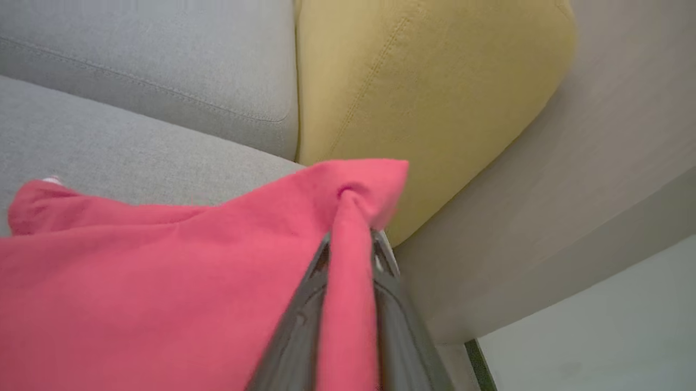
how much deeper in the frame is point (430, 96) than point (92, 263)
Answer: about 24.7 cm
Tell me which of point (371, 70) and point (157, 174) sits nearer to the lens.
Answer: point (157, 174)
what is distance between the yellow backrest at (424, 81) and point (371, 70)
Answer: about 7.2 cm
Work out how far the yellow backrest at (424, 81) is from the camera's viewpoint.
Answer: about 34.8 cm
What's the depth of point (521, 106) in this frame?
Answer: about 39.3 cm
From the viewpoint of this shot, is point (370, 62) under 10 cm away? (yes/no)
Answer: no
